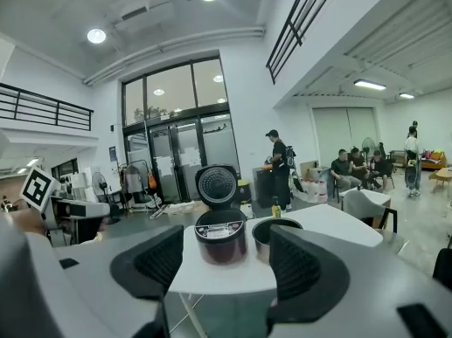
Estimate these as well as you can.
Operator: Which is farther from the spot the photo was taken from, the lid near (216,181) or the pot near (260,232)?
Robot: I think the lid.
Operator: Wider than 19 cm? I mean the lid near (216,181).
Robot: Yes
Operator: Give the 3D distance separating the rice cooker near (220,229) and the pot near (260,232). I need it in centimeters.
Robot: It comes to 25.2 cm.
